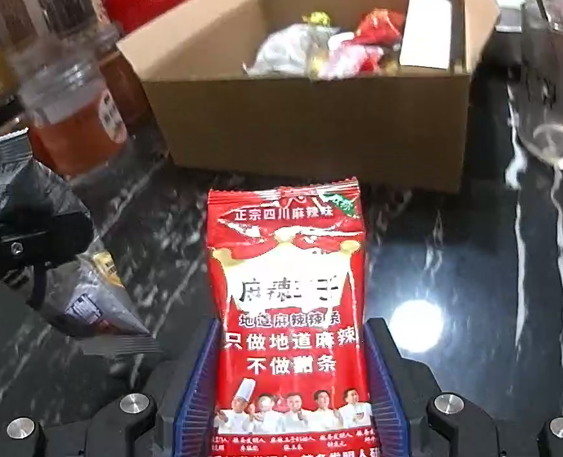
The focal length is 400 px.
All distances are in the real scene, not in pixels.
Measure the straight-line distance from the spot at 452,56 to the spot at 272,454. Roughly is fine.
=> Just about 36 centimetres.
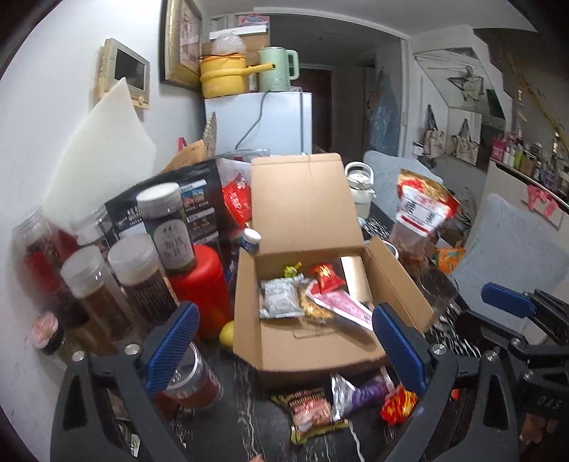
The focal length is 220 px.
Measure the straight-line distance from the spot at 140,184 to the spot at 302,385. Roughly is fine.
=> Just about 40 centimetres.
